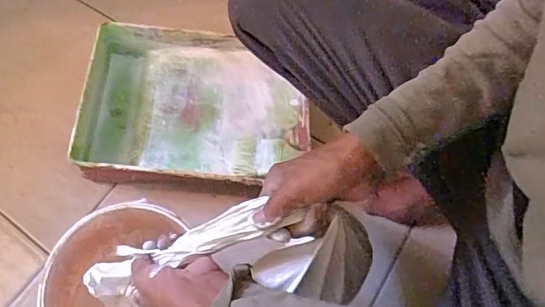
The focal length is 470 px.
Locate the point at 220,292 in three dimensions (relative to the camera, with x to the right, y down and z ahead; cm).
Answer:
(-4.5, 11.5, 40.7)

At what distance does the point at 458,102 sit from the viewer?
42.1 centimetres

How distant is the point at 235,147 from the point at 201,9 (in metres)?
0.387

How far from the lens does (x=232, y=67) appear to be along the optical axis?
32.26 inches

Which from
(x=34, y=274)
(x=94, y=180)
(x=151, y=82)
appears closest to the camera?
(x=34, y=274)

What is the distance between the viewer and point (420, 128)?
1.389 feet

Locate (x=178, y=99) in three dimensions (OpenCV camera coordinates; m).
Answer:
(-0.159, -0.090, 0.779)

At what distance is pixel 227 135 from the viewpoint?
0.752 metres

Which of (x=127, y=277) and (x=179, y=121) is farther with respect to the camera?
(x=179, y=121)

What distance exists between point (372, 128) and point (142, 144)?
425 mm

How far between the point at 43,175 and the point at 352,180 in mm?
530

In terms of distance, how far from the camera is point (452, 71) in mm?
418

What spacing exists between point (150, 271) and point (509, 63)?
354 mm

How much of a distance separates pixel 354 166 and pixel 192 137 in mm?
378

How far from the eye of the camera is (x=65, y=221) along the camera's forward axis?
0.690m

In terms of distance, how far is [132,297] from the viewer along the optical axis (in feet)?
1.675

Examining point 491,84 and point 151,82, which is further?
point 151,82

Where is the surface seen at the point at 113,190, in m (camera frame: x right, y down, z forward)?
(-0.245, 0.057, 0.707)

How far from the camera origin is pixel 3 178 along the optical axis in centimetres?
70.6

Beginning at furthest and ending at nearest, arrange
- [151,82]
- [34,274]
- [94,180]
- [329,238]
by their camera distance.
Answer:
[151,82] → [94,180] → [34,274] → [329,238]

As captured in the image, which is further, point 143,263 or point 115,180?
point 115,180

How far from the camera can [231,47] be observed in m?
0.813

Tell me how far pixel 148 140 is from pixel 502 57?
50.2 cm
